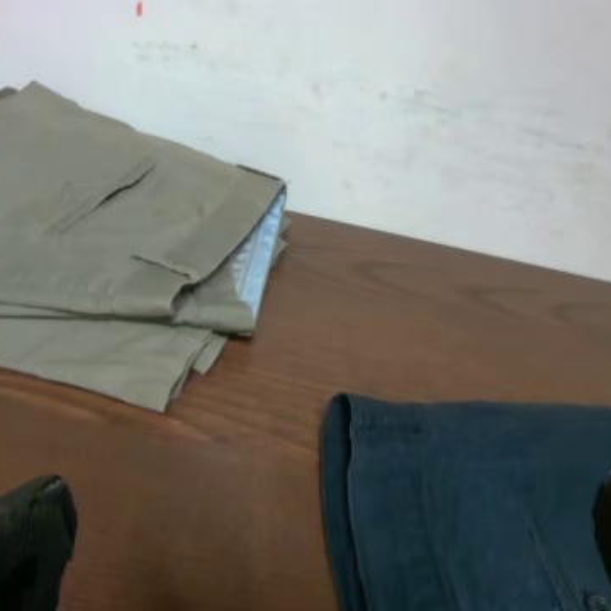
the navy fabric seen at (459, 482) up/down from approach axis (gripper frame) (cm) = down: 15.6
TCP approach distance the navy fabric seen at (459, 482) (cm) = 16.6
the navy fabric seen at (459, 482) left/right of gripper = right
